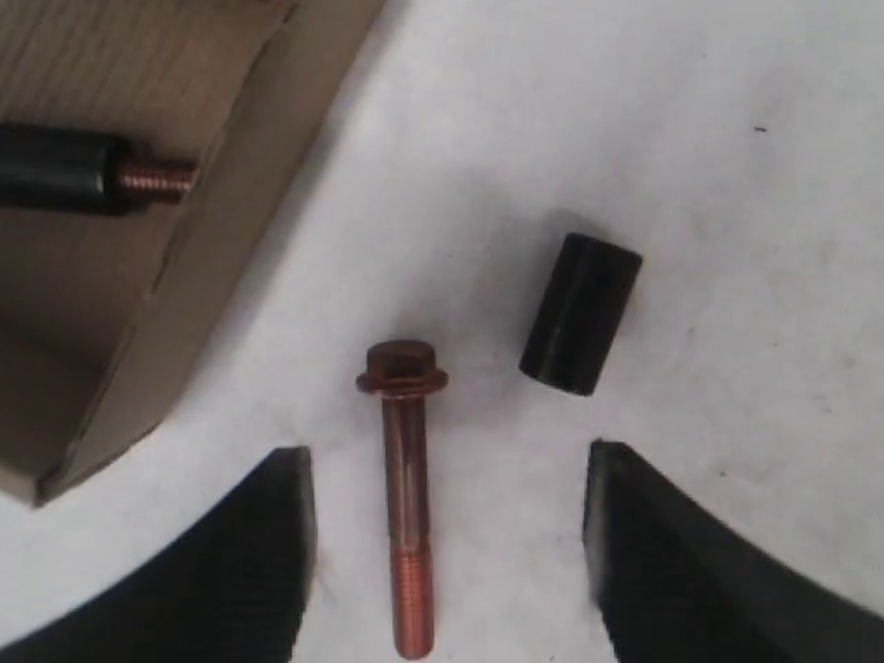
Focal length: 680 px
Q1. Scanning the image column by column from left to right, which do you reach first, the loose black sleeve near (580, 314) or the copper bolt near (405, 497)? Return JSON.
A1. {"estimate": "the copper bolt"}

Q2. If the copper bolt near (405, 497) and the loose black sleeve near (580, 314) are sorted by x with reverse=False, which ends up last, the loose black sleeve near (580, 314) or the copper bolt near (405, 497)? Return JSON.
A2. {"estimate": "the loose black sleeve"}

